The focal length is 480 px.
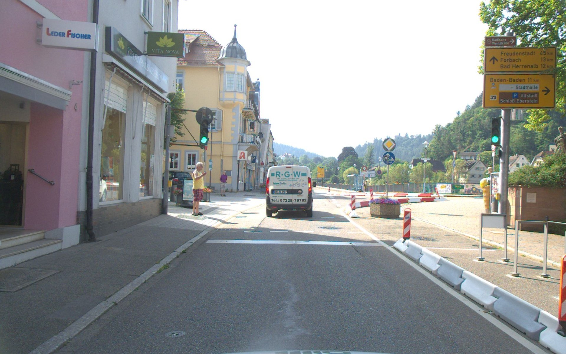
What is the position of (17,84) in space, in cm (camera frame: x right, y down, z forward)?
(-382, -121, 674)

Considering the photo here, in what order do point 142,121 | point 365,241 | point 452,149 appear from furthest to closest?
point 452,149, point 142,121, point 365,241

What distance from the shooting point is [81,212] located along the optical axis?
30.2 ft

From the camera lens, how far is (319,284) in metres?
6.67

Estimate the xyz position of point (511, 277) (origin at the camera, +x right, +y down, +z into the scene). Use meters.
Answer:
(3.50, 1.54, 7.44)

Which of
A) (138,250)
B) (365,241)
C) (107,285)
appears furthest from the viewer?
(365,241)

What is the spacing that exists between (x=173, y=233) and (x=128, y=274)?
470 cm

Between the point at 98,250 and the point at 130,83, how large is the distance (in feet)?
16.2

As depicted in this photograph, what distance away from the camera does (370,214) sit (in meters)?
19.0

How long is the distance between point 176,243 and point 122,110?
12.9 ft

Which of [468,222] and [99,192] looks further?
[468,222]

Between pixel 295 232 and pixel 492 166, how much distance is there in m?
9.36

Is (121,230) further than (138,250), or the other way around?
(121,230)

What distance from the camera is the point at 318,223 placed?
15.1 metres

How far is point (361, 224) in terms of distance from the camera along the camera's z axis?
1532 centimetres

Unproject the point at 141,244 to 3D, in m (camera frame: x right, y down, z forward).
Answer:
(-2.98, 1.35, 9.66)

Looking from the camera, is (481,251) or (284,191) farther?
(284,191)

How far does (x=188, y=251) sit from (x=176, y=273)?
211 cm

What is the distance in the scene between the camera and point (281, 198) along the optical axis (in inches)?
681

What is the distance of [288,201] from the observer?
17257 millimetres

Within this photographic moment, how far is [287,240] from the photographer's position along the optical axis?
1088 cm

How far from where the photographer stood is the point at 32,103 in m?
8.43

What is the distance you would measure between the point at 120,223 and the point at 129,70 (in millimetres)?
3492
